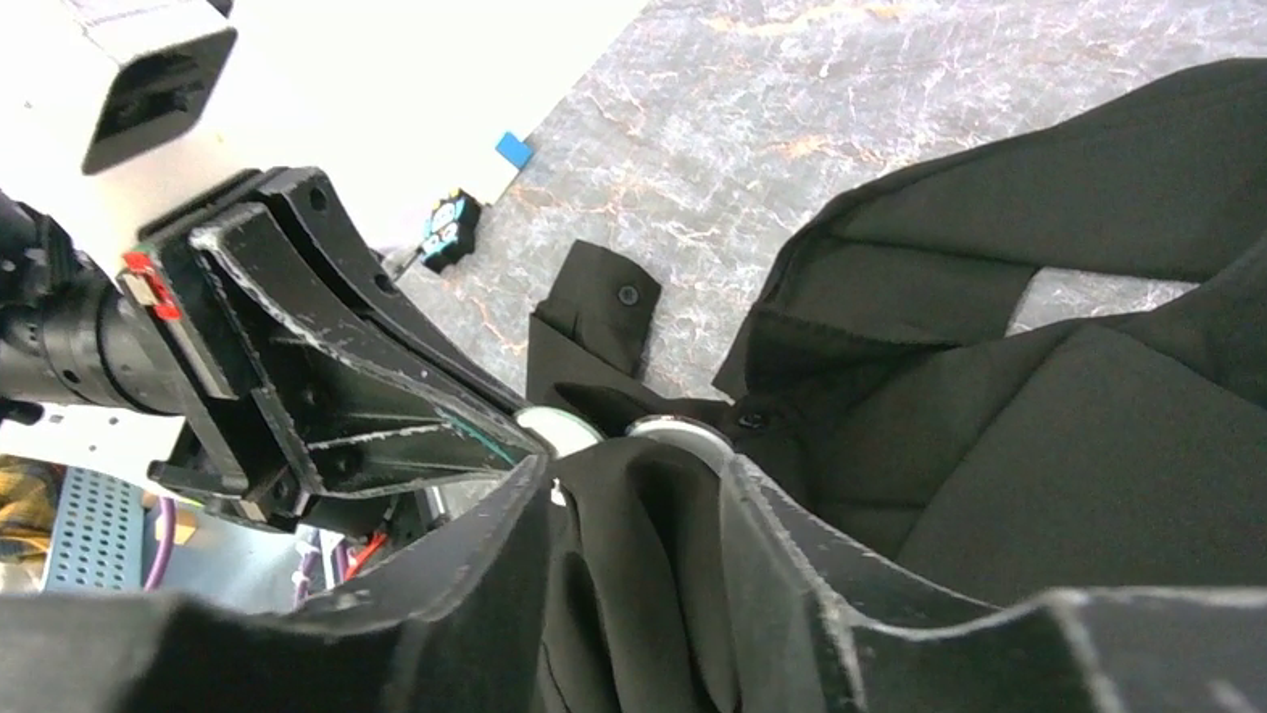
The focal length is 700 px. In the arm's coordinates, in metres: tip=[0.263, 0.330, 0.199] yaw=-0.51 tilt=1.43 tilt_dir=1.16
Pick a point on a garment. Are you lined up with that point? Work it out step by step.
Garment: at (1090, 452)
Going straight down, the gripper lands at: (892, 615)
Error right in the image ≈ 0.085 m
Error up in the image ≈ 0.035 m
Image right, in the arm's axes = (cos(yaw), sin(yaw)) = (cos(-0.51), sin(-0.51)) = (0.873, -0.488)
Image up, in the arm's axes = (-sin(yaw), cos(yaw)) = (0.488, 0.873)
Move = error right × image right + error up × image up = 0.085 × (0.873, -0.488) + 0.035 × (0.488, 0.873) = (0.091, -0.011) m
New position = tip + move = (0.263, 0.330) + (0.091, -0.011) = (0.354, 0.319) m
Distance to move = √(0.091² + (-0.011)²) = 0.092 m
Lined up (within 0.02 m)? 0.092 ≥ 0.02, so no
